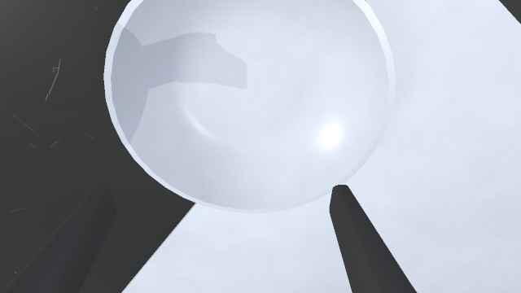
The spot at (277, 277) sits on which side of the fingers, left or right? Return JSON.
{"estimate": "right"}
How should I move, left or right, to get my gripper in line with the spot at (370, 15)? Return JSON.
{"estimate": "right"}
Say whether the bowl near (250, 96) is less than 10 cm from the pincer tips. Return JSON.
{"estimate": true}
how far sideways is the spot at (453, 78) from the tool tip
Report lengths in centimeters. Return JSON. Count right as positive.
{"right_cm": 11.9}
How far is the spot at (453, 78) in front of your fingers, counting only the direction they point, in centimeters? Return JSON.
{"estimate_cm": 8.5}
